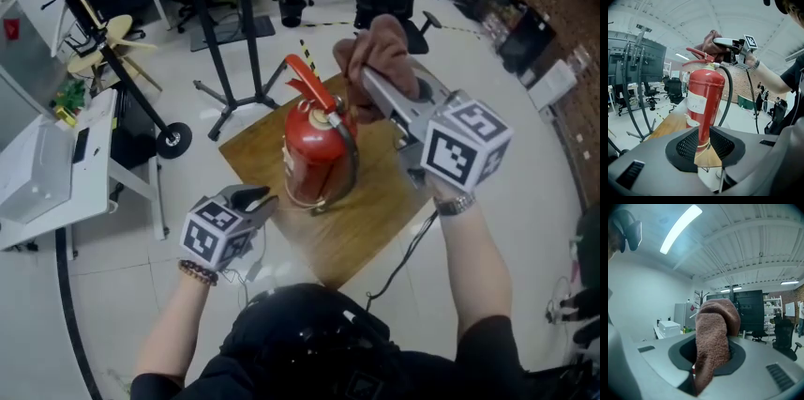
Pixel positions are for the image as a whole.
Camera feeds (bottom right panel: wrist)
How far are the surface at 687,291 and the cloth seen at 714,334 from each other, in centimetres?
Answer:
242.9 centimetres
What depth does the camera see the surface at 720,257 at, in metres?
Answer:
1.541 metres
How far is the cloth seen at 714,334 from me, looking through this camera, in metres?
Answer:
0.067 metres
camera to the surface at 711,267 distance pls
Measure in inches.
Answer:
80.1 inches
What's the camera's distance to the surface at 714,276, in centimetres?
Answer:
252.7 centimetres
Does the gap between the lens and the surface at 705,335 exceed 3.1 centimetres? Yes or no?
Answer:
yes
